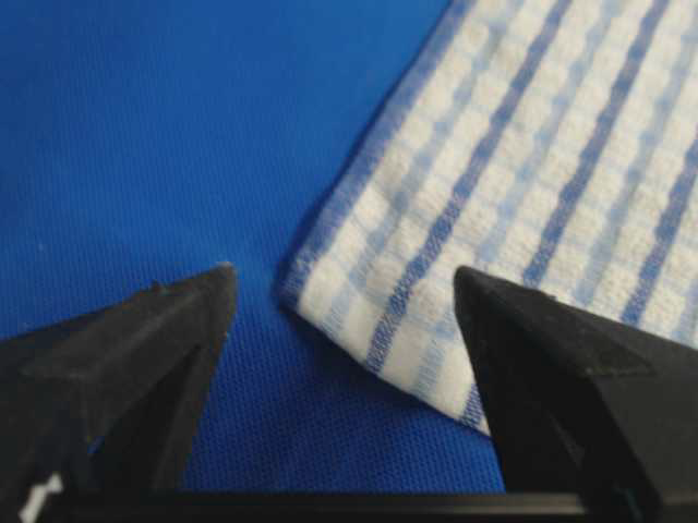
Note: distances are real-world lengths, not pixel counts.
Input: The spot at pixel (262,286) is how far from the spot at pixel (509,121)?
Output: 8.4 cm.
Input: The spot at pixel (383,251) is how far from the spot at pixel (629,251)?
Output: 6.5 cm.
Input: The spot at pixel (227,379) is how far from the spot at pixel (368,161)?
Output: 6.9 cm.
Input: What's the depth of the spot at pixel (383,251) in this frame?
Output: 18.2 cm.
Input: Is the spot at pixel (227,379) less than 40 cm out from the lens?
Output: Yes.
